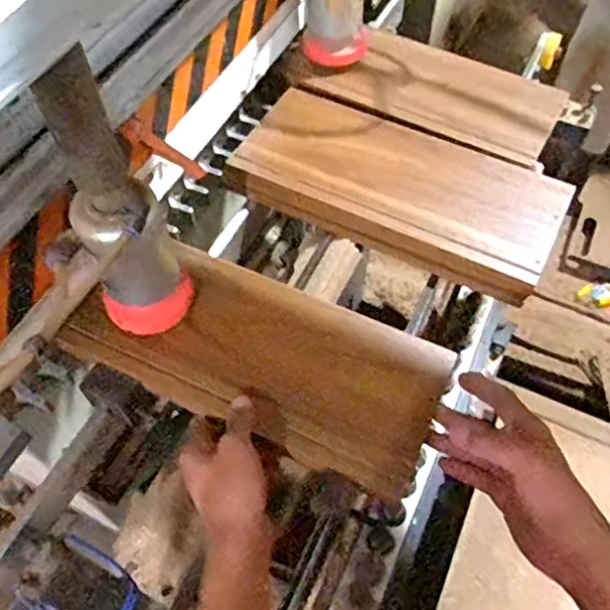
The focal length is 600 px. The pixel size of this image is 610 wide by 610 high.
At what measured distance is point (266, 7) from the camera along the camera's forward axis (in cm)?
66.6

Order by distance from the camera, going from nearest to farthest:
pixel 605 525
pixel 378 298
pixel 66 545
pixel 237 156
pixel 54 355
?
pixel 605 525 → pixel 54 355 → pixel 237 156 → pixel 66 545 → pixel 378 298

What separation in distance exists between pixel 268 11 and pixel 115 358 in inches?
16.53

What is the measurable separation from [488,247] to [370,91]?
11.26 inches

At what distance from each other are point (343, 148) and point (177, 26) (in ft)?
0.760

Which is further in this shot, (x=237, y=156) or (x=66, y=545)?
(x=66, y=545)

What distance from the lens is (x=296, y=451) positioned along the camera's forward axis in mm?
595

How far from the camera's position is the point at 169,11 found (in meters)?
0.491

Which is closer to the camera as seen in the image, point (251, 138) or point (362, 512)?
point (362, 512)

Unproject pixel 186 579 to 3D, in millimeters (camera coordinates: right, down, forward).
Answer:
(-181, 420, 918)

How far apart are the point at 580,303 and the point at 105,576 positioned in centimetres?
143.7

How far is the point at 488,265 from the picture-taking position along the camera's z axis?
58.4cm

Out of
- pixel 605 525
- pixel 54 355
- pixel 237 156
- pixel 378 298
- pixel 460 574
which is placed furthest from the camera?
pixel 378 298

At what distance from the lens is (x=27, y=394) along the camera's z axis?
0.550 m

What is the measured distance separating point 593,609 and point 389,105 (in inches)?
22.79

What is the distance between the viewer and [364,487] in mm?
591

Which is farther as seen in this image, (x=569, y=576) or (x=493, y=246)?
(x=493, y=246)

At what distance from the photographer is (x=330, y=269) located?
118.3 centimetres

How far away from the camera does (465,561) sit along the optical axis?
1055 millimetres

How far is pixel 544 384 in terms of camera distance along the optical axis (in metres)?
1.469

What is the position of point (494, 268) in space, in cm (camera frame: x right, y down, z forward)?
(18.4, -3.6, 58.2)

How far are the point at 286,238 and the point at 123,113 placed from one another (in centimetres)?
36.8

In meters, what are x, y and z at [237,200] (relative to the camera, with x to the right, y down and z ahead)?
(-0.078, -0.120, 0.692)
